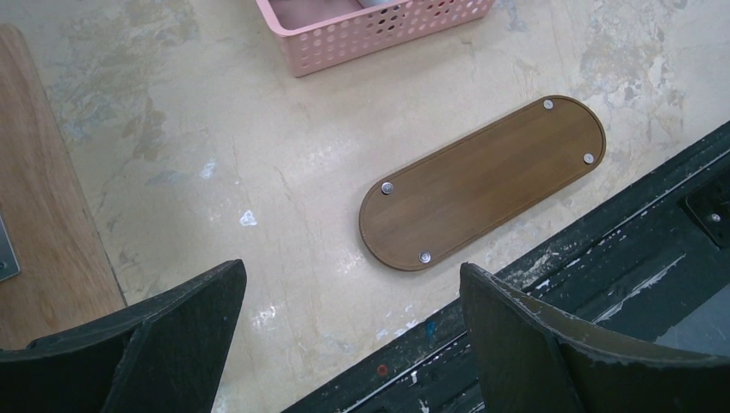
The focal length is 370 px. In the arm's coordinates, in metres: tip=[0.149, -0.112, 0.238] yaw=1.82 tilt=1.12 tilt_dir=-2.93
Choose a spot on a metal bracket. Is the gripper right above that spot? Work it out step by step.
Metal bracket: at (9, 262)
Where the gripper would land: (342, 297)
Offset right in the picture ≈ -0.304 m
Offset up in the picture ≈ 0.026 m
Picture right, in the arm's axes = (cos(yaw), sin(yaw)) = (cos(1.82), sin(1.82)) = (-0.247, 0.969)
Picture up, in the arm's axes = (-sin(yaw), cos(yaw)) = (-0.969, -0.247)
Move = offset right × picture right + offset up × picture up = -0.304 × (-0.247, 0.969) + 0.026 × (-0.969, -0.247) = (0.050, -0.301) m
Target = tip + move = (0.149, -0.112) + (0.050, -0.301) = (0.199, -0.413) m
Length of the move = √(0.050² + (-0.301)²) = 0.305 m
Lined up (within 0.02 m)? 0.305 ≥ 0.02, so no
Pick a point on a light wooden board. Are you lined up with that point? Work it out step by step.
Light wooden board: at (465, 189)
Where the gripper would land: (342, 297)
Offset right in the picture ≈ 0.126 m
Offset up in the picture ≈ 0.109 m
Picture right, in the arm's axes = (cos(yaw), sin(yaw)) = (cos(1.82), sin(1.82)) = (-0.247, 0.969)
Picture up, in the arm's axes = (-sin(yaw), cos(yaw)) = (-0.969, -0.247)
Move = offset right × picture right + offset up × picture up = 0.126 × (-0.247, 0.969) + 0.109 × (-0.969, -0.247) = (-0.137, 0.095) m
Target = tip + move = (0.149, -0.112) + (-0.137, 0.095) = (0.012, -0.017) m
Length of the move = √((-0.137)² + 0.095²) = 0.167 m
Lined up (within 0.02 m)? 0.167 ≥ 0.02, so no
